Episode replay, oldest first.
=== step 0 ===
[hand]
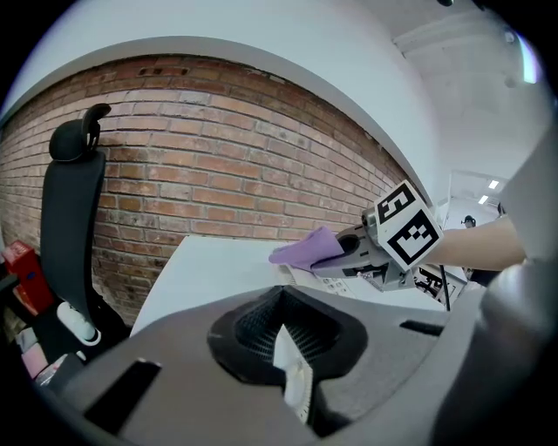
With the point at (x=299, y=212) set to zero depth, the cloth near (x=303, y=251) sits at -15.4 in.
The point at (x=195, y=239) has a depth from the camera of 17.0 in.
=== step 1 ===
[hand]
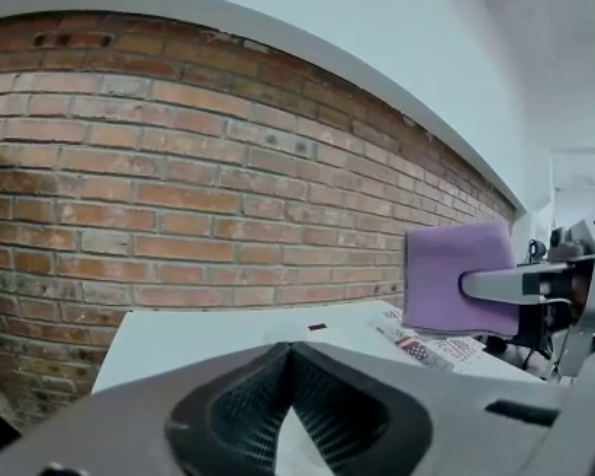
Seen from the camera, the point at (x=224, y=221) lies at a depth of 19.8 in.
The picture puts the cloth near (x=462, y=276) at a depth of 7.7 in.
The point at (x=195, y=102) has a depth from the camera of 16.8 in.
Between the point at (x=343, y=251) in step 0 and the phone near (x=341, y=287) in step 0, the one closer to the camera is the point at (x=343, y=251) in step 0.
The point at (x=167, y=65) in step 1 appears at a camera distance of 14.9 in.
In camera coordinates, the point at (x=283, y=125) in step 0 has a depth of 18.3 in.
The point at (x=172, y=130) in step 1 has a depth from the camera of 16.3 in.
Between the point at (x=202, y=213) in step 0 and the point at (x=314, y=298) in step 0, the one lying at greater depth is the point at (x=202, y=213) in step 0.
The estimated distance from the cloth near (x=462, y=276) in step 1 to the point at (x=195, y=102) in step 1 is 22.9 in.
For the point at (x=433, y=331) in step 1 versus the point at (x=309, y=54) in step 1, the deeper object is the point at (x=309, y=54) in step 1.
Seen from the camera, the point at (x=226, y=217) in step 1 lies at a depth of 19.8 in.
